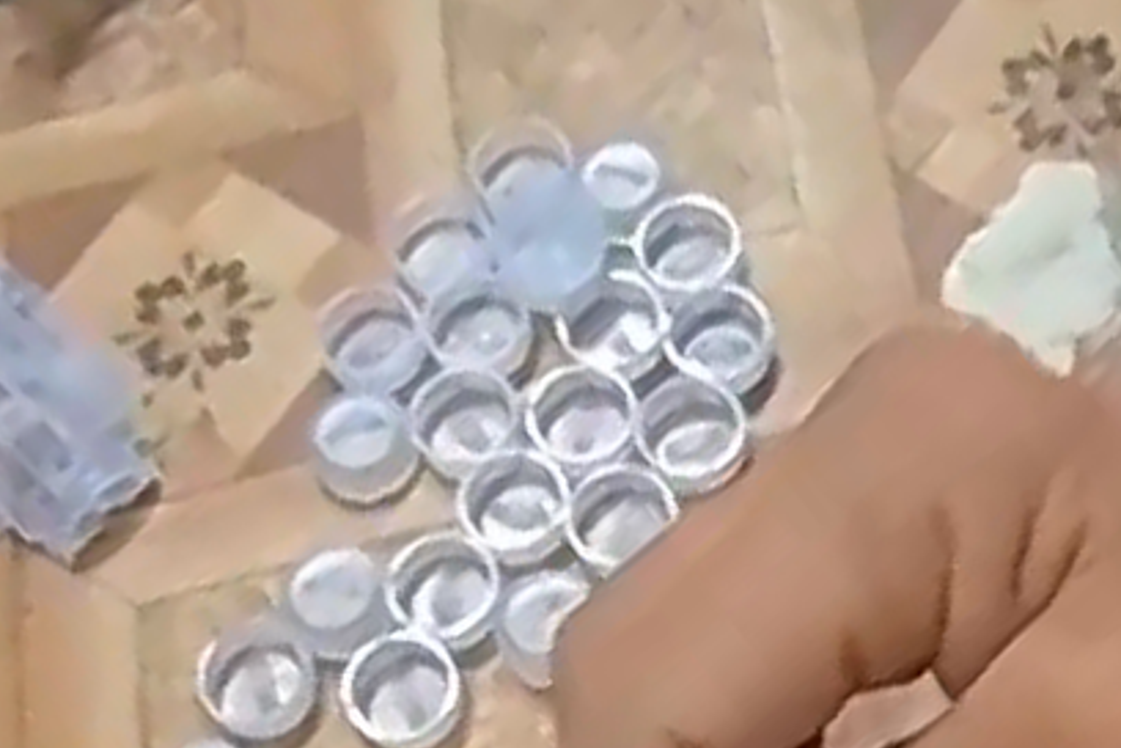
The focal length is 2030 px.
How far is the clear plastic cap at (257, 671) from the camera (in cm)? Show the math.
Opposite edges: (223, 630), (296, 738)
True size ≈ 2.3 cm
Size in pixels = √((296 - 223)² + (738 - 630)²) = 130 px
Distance = focal length · true size / size in pixels = 2030 · 2.3 / 130 = 35.9 cm
